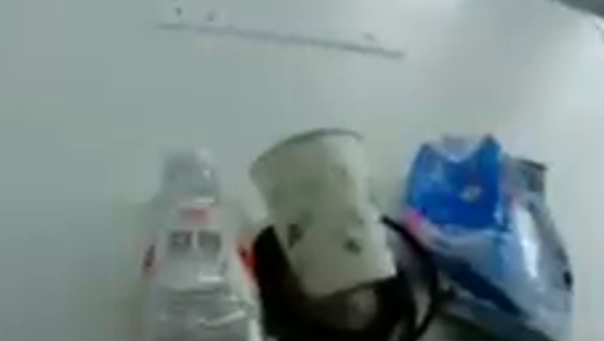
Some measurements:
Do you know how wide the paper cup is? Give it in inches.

2.1 inches.

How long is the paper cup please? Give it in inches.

3.2 inches.

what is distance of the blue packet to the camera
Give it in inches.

15.5 inches.

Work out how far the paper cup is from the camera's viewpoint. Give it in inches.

11.3 inches.

